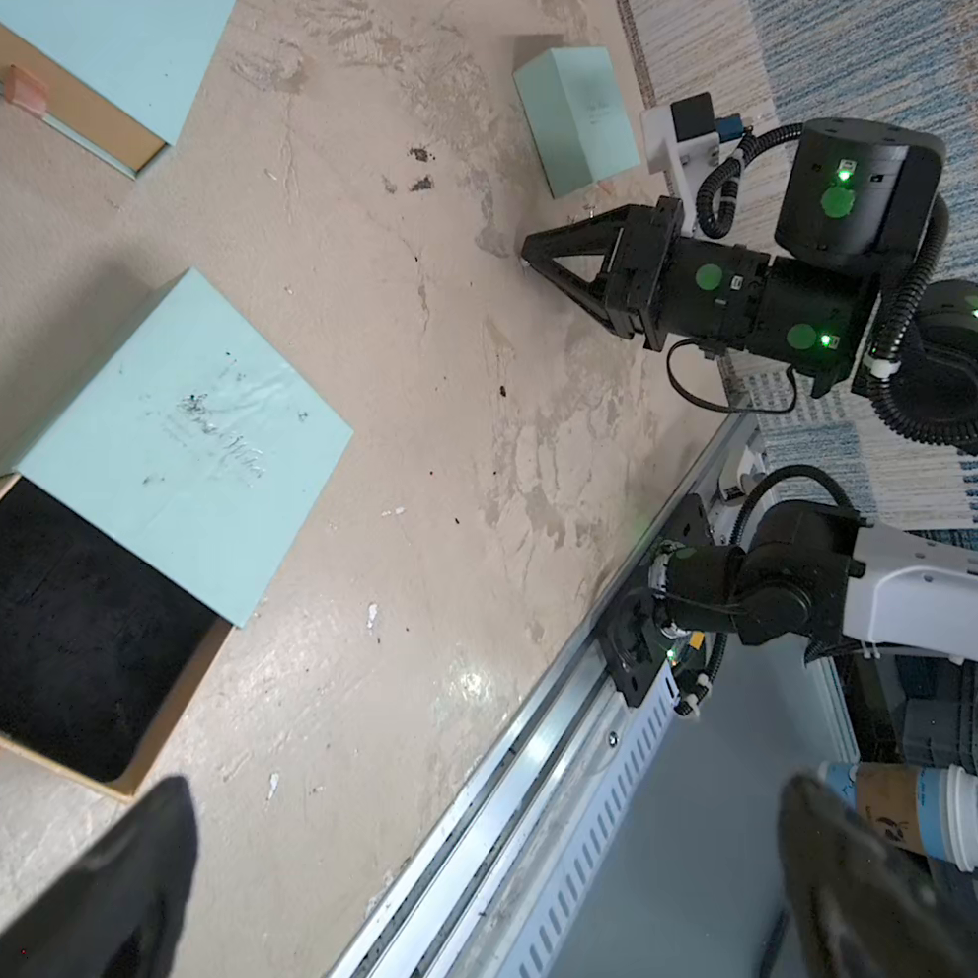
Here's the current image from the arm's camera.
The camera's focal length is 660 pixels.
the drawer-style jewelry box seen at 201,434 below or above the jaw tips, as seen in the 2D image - above
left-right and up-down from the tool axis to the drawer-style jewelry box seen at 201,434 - 10.2 cm to the left; 2.0 cm down
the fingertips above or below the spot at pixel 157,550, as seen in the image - below
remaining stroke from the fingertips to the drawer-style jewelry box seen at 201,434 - 14.4 cm
